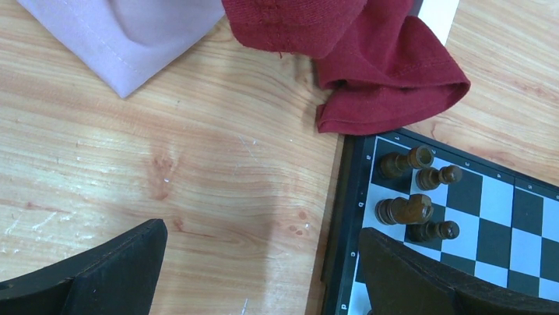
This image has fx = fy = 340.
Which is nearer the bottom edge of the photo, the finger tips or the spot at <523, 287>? the spot at <523, 287>
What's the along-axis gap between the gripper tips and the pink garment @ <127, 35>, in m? 0.090 meters
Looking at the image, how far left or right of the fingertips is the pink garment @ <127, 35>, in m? 0.071 meters to the left
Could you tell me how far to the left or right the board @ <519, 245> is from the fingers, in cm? 19.3 centimeters to the right
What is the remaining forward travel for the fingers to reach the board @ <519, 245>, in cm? 5.1 centimeters
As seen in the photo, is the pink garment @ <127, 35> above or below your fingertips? above
